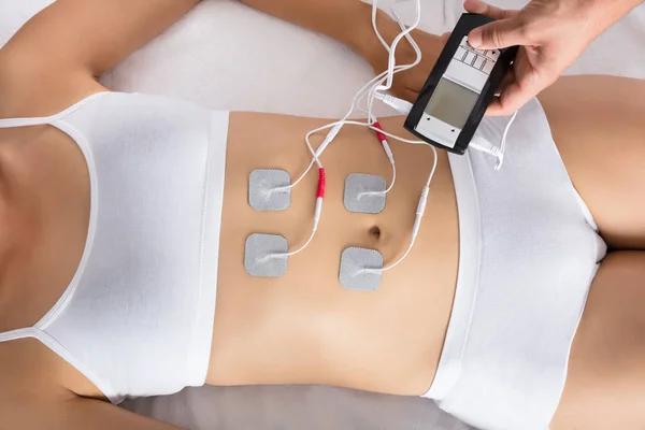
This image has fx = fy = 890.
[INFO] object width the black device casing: 5.9 cm.
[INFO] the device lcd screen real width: 4.0 cm.
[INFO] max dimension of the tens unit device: 12.3 cm.
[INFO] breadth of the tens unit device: 5.7 cm.
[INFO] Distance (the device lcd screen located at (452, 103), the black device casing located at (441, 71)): 3.1 cm.
